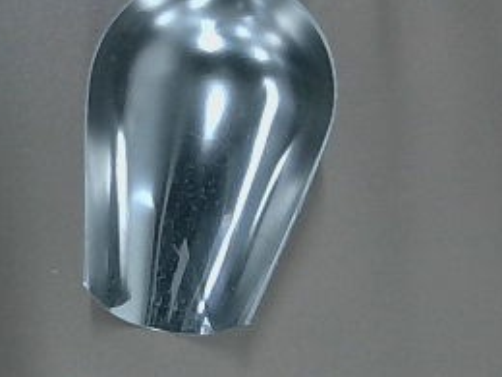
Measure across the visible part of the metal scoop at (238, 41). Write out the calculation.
Actual size: about 8.6 cm
Endpoints: (105, 34), (327, 46)
Apparent size = sqrt((327 - 105)^2 + (46 - 34)^2) = 222 px
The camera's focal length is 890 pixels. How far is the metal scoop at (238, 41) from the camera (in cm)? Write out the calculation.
Depth = focal length * actual size / apparent size = 890 * 8.6 / 222 = 34.5 cm
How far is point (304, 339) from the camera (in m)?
0.379
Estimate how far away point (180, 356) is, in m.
0.379
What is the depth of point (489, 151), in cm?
38.2
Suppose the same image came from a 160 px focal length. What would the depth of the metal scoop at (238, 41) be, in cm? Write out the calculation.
Depth = focal length * actual size / apparent size = 160 * 8.6 / 222 = 6.2 cm
